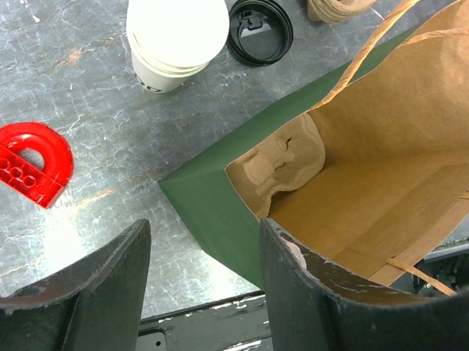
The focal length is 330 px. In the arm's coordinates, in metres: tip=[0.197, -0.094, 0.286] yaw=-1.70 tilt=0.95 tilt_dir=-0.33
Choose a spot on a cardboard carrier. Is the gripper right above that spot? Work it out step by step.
Cardboard carrier: pixel (382, 162)
Spot straight below the gripper: (145, 209)
Offset right in the image ≈ 0.228 m
Offset up in the image ≈ 0.050 m
Image right, in the arm's axes = (cos(yaw), sin(yaw)) = (cos(-1.70), sin(-1.70)) = (-0.129, -0.992)
Image up, in the arm's axes = (-sin(yaw), cos(yaw)) = (0.992, -0.129)
Move = offset right × image right + offset up × image up = 0.228 × (-0.129, -0.992) + 0.050 × (0.992, -0.129) = (0.020, -0.233) m
New position = tip + move = (0.197, -0.094) + (0.020, -0.233) = (0.217, -0.327) m
Distance to move = √(0.020² + (-0.233)²) = 0.234 m
Lined up (within 0.02 m)? 0.234 ≥ 0.02, so no
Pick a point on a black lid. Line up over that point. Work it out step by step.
Black lid: pixel (260, 38)
Spot straight below the gripper: (145, 209)
Offset right in the image ≈ 0.149 m
Offset up in the image ≈ 0.228 m
Image right, in the arm's axes = (cos(yaw), sin(yaw)) = (cos(-1.70), sin(-1.70)) = (-0.129, -0.992)
Image up, in the arm's axes = (-sin(yaw), cos(yaw)) = (0.992, -0.129)
Move = offset right × image right + offset up × image up = 0.149 × (-0.129, -0.992) + 0.228 × (0.992, -0.129) = (0.207, -0.177) m
New position = tip + move = (0.197, -0.094) + (0.207, -0.177) = (0.404, -0.271) m
Distance to move = √(0.207² + (-0.177)²) = 0.272 m
Lined up before the move (within 0.02 m)? 0.272 ≥ 0.02, so no
